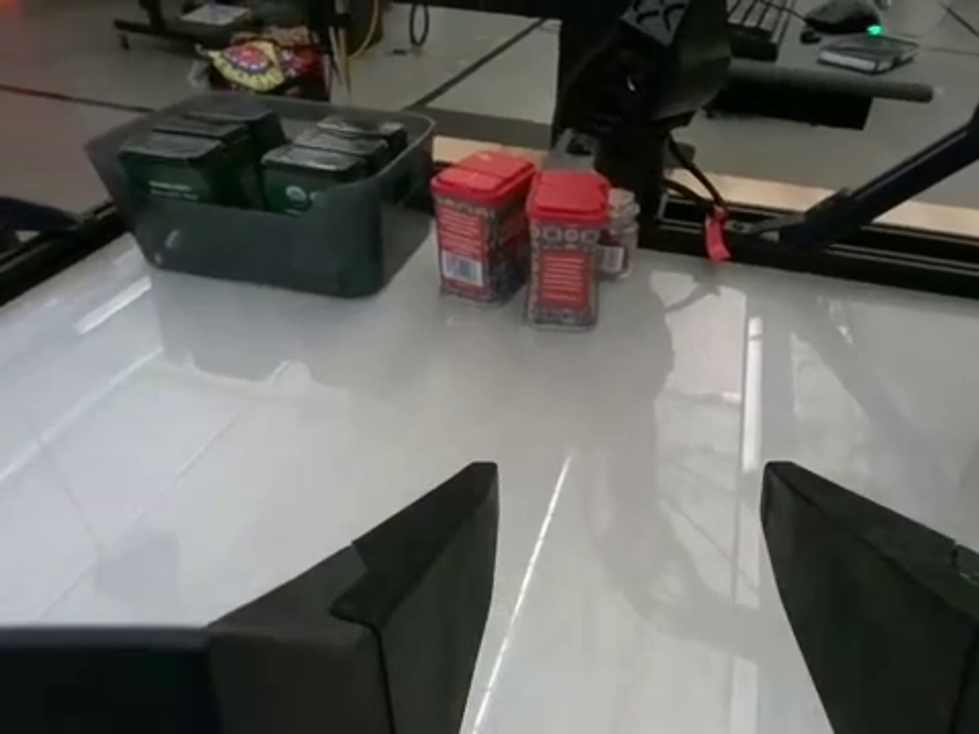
Is the target, the dark green boxy tin near 302,170, left or right of where the fingers are? left
Could you estimate how far the dark green boxy tin near 302,170 is from the camera? 397 mm
Determine, in the wrist camera frame, whether the TCP must shift up or down to point straight at the dark green boxy tin near 302,170. up
